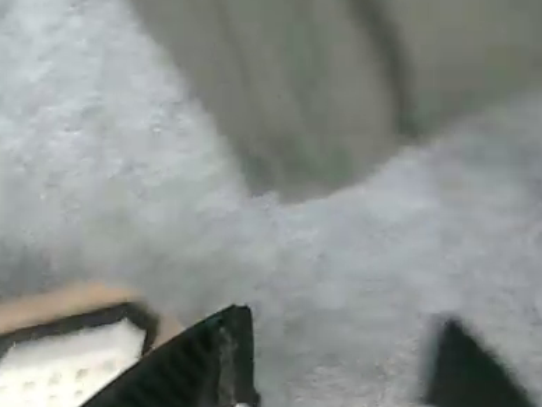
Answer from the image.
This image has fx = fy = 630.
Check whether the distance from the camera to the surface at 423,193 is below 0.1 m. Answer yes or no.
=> No.
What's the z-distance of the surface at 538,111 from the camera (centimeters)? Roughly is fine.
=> Roughly 18 cm.
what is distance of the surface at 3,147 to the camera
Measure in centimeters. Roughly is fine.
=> Roughly 20 cm.
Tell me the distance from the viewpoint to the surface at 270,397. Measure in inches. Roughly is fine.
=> Roughly 10 in.
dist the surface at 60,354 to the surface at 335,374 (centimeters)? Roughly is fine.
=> Roughly 10 cm.
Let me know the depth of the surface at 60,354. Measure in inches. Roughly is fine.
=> Roughly 9 in.
